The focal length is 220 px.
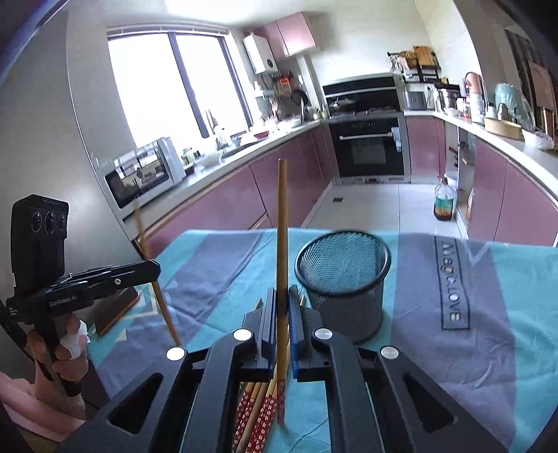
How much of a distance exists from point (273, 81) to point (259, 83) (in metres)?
0.325

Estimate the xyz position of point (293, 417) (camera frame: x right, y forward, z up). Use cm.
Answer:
(1.2, 15.3, -16.7)

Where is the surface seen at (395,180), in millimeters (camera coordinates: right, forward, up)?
(1241, 2012, 657)

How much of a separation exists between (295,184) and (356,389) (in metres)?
1.634

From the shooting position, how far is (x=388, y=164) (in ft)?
6.359

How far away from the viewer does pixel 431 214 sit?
56.42 inches

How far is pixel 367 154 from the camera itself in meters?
1.990

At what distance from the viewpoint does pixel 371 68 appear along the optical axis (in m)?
1.708

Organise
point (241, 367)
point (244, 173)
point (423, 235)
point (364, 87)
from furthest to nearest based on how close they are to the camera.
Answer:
point (364, 87)
point (244, 173)
point (423, 235)
point (241, 367)

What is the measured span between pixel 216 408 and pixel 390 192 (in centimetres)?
223.8

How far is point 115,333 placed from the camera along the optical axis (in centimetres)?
29.9

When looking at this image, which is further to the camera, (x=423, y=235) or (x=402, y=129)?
(x=402, y=129)

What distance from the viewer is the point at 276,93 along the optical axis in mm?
2093

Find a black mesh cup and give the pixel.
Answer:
(344,275)

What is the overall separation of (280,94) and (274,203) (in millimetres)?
1755

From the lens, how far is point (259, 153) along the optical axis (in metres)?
1.176

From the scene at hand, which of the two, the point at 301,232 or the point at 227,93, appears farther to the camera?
the point at 227,93

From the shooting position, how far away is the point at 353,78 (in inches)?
71.88
